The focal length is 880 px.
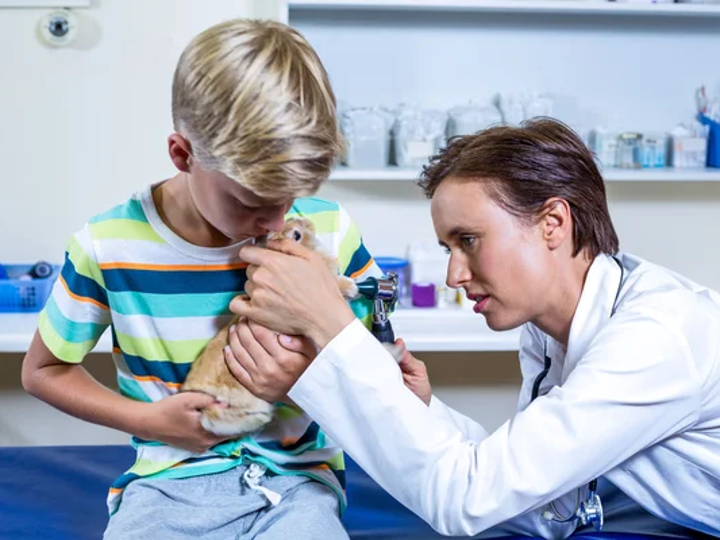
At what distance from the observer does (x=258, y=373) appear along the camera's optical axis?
4.21 ft

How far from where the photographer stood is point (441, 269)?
2.81 meters

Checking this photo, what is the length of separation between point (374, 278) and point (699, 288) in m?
0.57

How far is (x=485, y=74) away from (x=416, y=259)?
635mm

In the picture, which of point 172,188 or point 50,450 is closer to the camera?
point 172,188

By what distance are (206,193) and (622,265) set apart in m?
0.70

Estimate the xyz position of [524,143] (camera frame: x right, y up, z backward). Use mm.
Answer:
(259, 198, -1381)

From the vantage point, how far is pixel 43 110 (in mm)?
2769

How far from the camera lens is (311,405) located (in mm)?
1273

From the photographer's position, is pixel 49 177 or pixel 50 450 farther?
pixel 49 177

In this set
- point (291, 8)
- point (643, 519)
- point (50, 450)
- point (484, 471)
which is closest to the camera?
point (484, 471)

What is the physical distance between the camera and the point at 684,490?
1.39 meters

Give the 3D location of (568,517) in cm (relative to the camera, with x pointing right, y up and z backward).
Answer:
(35, -42, -150)

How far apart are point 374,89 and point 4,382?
1565 mm

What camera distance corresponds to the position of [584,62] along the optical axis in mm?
2840

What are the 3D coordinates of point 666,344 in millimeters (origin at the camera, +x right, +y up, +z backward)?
(429, -105, -1230)

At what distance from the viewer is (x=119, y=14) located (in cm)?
272

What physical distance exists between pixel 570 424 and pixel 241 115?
61 cm

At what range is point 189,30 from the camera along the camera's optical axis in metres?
2.74

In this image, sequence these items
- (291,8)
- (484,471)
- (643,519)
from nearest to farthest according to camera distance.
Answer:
(484,471)
(643,519)
(291,8)

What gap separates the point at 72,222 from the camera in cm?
284

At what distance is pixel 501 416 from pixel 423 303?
635 mm

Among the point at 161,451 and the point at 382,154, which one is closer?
the point at 161,451
